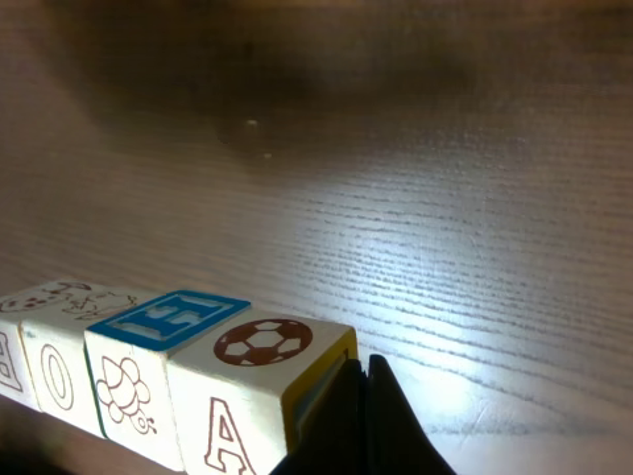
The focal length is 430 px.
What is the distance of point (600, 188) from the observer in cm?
16.2

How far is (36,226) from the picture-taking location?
304mm

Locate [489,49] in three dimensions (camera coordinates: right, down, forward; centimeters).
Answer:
(6.9, -7.5, 16.3)

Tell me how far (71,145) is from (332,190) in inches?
6.62

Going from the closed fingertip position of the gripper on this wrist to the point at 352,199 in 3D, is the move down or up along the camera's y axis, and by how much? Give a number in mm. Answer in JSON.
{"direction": "up", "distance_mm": 53}

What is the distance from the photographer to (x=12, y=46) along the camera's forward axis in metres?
0.262

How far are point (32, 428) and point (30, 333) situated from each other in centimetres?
34.0

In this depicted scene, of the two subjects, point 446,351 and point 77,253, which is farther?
point 77,253

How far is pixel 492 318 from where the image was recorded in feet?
0.648

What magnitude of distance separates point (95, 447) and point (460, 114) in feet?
1.242

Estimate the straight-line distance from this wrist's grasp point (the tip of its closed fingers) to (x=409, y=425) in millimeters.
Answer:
32

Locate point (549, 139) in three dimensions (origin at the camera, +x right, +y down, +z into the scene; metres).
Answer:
(0.094, -0.040, 0.164)

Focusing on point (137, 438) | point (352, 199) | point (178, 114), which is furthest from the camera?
point (178, 114)

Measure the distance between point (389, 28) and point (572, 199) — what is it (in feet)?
0.343

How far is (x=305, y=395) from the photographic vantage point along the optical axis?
0.294ft

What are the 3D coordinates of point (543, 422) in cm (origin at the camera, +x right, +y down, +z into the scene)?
(11.3, 9.2, 20.3)

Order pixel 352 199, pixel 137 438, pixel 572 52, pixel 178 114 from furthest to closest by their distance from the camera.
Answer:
pixel 178 114, pixel 352 199, pixel 572 52, pixel 137 438

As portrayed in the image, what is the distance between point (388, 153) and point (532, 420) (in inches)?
5.93

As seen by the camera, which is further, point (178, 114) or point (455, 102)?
point (178, 114)

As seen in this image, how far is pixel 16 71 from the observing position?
0.266m

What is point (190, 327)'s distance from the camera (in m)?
0.114

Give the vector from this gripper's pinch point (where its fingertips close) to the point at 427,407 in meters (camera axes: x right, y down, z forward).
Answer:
(0.053, 0.057, 0.132)

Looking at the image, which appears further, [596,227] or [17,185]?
[17,185]

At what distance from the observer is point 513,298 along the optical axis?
0.625ft

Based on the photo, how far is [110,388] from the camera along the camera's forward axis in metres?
0.115

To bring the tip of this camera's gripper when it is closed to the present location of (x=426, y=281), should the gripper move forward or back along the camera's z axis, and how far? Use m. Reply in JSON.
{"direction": "forward", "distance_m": 0.110}

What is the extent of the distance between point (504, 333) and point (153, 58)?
0.223 meters
